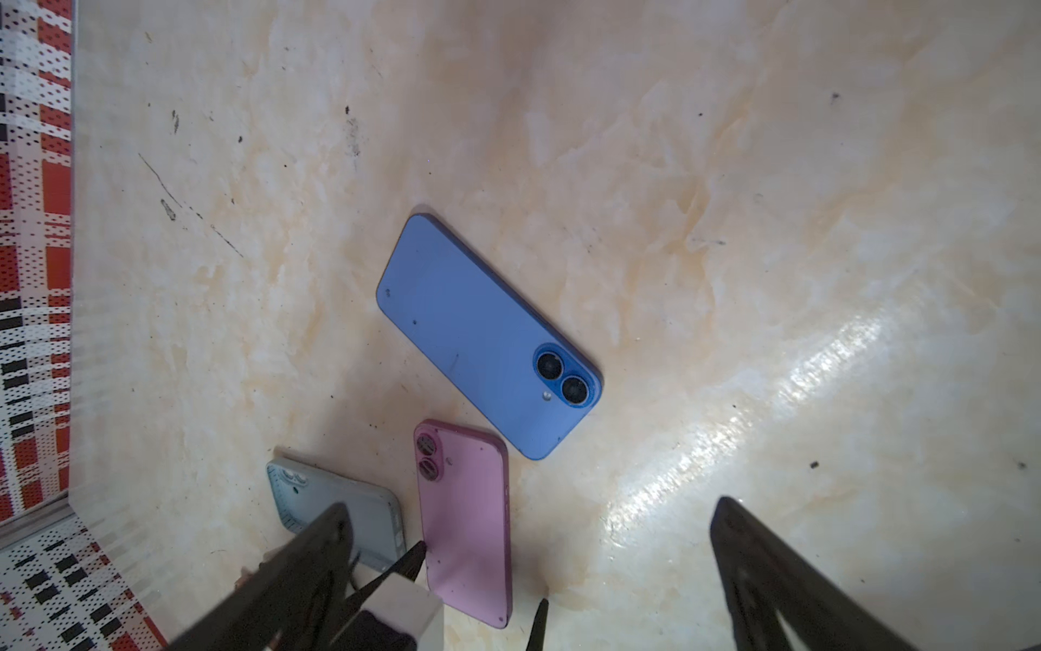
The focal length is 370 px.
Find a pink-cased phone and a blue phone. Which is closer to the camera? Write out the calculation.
Pink-cased phone: pixel (461, 457), depth ≈ 24.1 cm
Blue phone: pixel (522, 374), depth ≈ 20.6 cm
Comparison: 20.6 < 24.1
Closer to the camera: blue phone
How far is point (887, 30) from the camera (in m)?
0.124
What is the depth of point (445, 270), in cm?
21.1
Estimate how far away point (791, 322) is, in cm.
15.5
